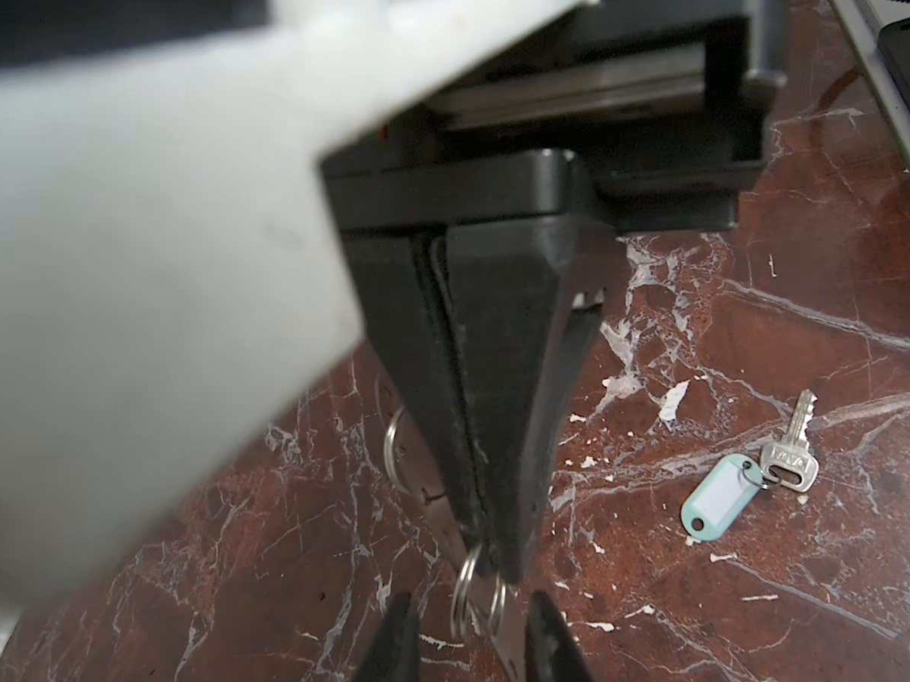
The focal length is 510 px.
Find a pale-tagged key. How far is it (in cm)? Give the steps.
Pixel: (788, 465)
Endpoints: (780, 483), (813, 404)
Apparent size = √((813 − 780)² + (483 − 404)²) = 86 px
Actual size ≈ 4.5 cm
Depth = focal length × actual size / apparent size = 510 × 4.5 / 86 = 26.7 cm
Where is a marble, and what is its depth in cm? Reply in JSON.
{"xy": [889, 635], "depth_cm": 21.6}
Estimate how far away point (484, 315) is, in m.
0.086
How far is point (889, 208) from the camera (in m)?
0.310
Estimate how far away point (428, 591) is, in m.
0.307
